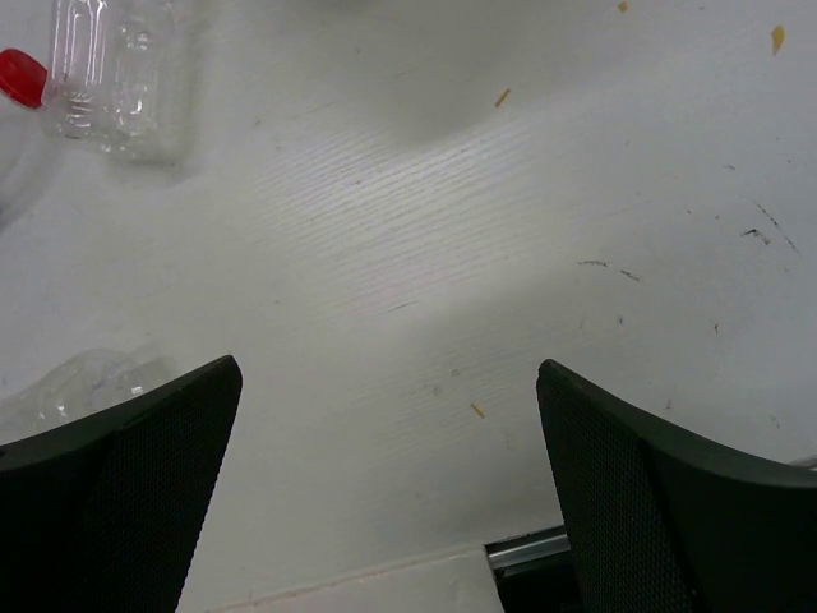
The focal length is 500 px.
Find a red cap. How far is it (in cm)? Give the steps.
Position in the image: (19, 77)
Endpoints: (24, 52), (24, 106)
Span in pixels = 106 − 52 = 54 px
True span ≈ 3.1 cm
Depth = focal length × true span ÷ span in pixels = 500 × 3.1 ÷ 54 = 28.7 cm
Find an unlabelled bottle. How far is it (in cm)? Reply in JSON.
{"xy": [116, 70], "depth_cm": 32.7}
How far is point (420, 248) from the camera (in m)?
0.302
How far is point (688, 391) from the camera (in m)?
0.282
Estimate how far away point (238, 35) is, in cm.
31.2
